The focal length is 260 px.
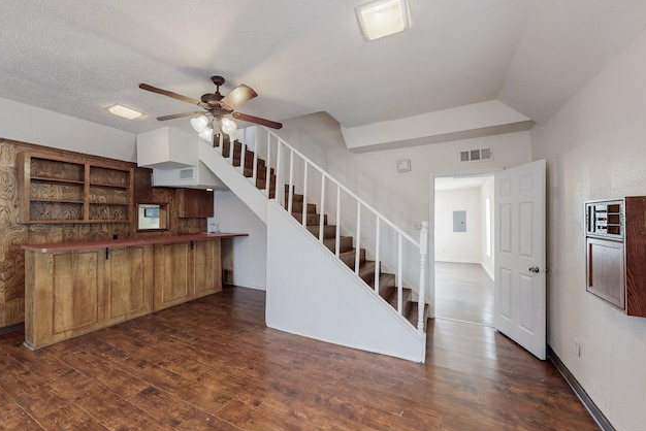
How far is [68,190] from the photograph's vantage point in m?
3.78

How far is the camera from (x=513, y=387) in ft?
7.18

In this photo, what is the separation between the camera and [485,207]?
794 centimetres

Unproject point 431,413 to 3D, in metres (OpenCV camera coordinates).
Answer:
(0.78, 1.42, 1.88)

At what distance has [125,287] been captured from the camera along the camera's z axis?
3.57m

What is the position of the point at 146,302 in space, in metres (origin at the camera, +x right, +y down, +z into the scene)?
(-2.57, 1.27, 3.81)

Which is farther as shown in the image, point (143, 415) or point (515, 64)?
point (515, 64)

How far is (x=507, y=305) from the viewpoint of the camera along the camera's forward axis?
3.11 meters

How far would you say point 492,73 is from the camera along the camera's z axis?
2.44 m

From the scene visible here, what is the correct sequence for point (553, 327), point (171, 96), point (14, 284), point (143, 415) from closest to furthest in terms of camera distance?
point (143, 415)
point (171, 96)
point (553, 327)
point (14, 284)

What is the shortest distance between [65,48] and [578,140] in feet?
13.9

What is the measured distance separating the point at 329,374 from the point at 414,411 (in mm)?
753

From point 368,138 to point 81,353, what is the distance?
13.6ft

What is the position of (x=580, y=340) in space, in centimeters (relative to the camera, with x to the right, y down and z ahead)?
(207, 101, 213)

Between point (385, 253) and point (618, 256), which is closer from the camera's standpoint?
point (618, 256)

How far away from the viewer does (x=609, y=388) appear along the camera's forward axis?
1.75 meters

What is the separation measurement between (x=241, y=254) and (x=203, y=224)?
43.4 inches

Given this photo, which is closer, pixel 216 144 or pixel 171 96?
pixel 171 96

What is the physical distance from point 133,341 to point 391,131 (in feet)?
13.3

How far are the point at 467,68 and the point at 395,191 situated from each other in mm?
1795

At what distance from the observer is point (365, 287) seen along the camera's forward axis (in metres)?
2.83

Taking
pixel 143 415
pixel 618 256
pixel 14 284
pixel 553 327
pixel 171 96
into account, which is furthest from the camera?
pixel 14 284

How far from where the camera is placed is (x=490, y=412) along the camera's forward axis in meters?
1.89
